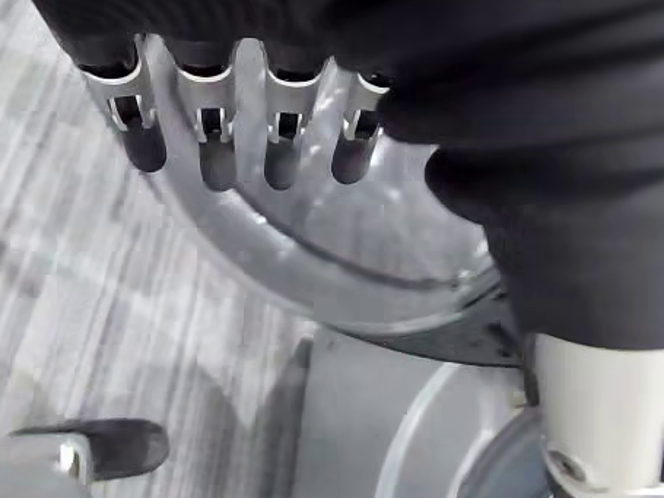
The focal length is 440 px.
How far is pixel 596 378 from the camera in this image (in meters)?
0.104

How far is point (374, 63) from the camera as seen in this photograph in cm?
6.1

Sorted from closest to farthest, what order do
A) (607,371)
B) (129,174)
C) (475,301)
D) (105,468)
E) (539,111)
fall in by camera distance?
(539,111) → (607,371) → (475,301) → (105,468) → (129,174)

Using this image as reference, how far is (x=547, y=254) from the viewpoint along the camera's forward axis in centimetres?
7.2

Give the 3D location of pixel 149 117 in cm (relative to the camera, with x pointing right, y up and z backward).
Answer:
(-5.6, 4.0, -13.1)

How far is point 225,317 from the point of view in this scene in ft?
2.020

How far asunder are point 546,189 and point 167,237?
61.1 centimetres

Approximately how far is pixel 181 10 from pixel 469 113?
0.046 metres

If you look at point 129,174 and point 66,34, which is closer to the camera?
point 66,34

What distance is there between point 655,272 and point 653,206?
2.0cm

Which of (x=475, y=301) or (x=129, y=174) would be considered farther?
(x=129, y=174)

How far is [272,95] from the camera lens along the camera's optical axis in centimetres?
13.0

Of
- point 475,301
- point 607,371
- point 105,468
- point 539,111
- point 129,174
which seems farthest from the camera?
point 129,174

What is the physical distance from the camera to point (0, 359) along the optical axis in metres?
0.473

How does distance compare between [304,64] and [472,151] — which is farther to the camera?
[304,64]

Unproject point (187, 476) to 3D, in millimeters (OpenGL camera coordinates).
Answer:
(-176, -275, -528)

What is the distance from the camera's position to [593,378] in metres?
0.105

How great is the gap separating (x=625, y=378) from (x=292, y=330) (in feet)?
1.893

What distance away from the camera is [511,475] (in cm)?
36.3

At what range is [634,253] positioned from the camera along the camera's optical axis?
0.220ft

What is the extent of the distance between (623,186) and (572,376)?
6.5 cm

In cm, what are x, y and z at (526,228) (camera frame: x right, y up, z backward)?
(3.0, 0.3, -7.0)

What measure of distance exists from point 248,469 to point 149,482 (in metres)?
0.120
